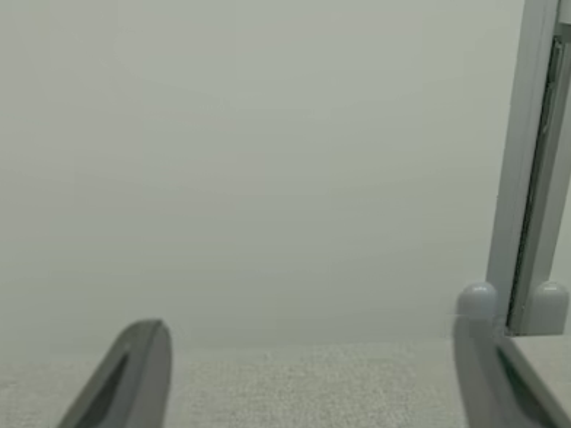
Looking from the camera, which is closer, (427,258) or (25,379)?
(25,379)

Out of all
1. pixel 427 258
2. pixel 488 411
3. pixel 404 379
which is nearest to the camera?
pixel 488 411

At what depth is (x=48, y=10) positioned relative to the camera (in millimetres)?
605

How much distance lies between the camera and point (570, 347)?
1.263ft

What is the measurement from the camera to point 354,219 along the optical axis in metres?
0.683

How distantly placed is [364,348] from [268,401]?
0.240 ft

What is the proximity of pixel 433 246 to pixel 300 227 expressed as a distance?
13.3cm

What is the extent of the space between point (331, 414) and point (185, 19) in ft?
1.312

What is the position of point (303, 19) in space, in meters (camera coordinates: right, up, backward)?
(0.016, 0.161, -0.616)

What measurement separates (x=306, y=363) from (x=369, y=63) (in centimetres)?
34.2

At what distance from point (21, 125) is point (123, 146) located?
8.6 centimetres

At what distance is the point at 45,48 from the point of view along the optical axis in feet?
2.020

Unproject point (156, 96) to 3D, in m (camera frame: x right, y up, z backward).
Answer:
(-0.109, 0.099, -0.633)

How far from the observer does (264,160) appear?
658 millimetres

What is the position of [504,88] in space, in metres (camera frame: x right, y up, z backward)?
(0.197, 0.112, -0.644)

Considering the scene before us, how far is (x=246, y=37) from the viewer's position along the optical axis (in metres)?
0.619

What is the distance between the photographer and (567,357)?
14.66 inches

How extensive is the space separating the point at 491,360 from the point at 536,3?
59.6 centimetres

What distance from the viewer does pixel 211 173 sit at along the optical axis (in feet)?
2.166

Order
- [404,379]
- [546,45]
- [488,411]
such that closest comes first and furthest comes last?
[488,411] < [404,379] < [546,45]

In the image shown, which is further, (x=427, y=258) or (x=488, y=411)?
(x=427, y=258)

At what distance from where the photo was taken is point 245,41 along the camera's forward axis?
620mm
